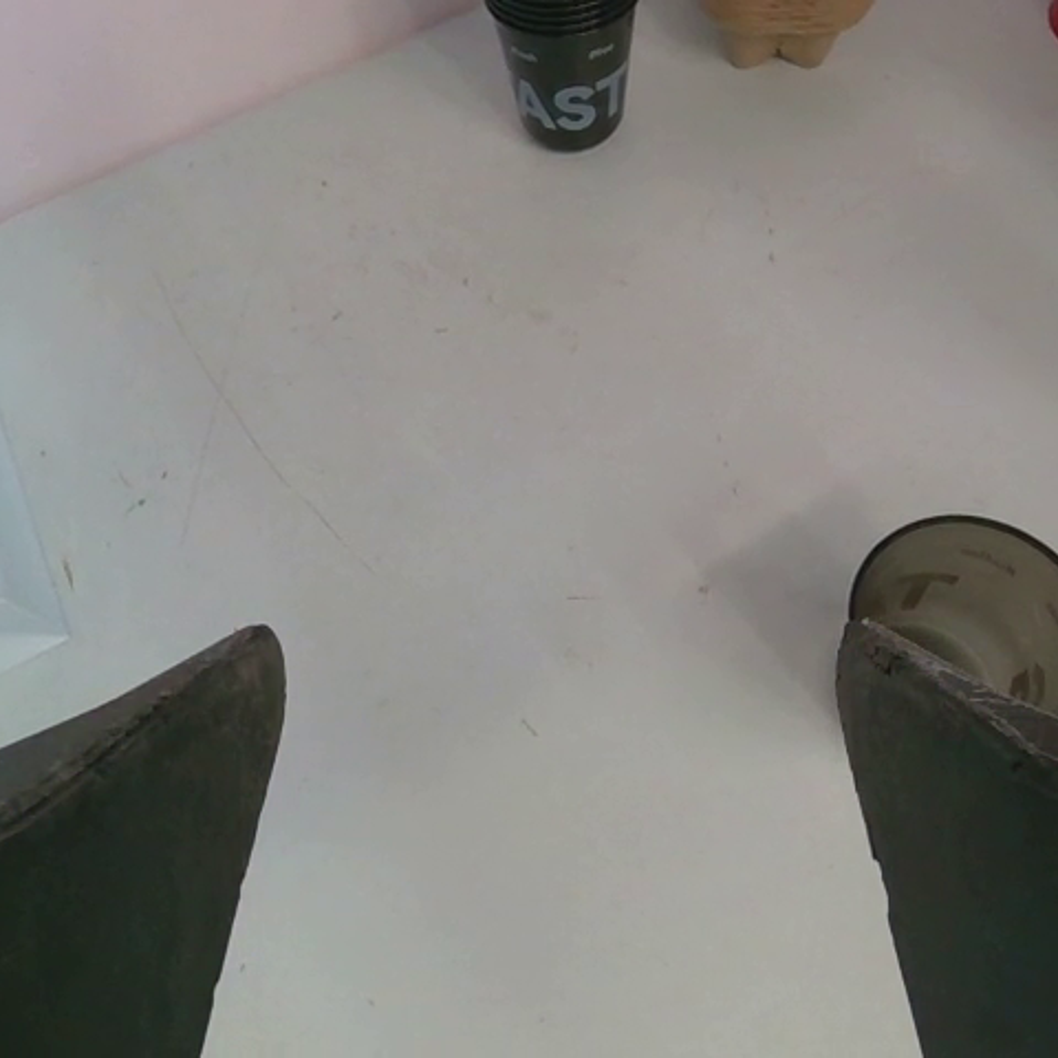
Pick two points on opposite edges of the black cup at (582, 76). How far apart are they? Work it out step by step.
Real span: about 6.7 cm
Edges: (512, 76), (627, 76)
Apparent span = 627 - 512 = 115 px
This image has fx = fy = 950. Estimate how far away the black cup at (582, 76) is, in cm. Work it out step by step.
Depth = focal length * real span / apparent span = 950 * 6.7 / 115 = 55.3 cm
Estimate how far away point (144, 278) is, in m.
0.566
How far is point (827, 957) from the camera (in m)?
0.375
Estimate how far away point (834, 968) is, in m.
0.373
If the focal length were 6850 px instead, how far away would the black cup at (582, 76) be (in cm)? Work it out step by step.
Depth = focal length * real span / apparent span = 6850 * 6.7 / 115 = 399.1 cm
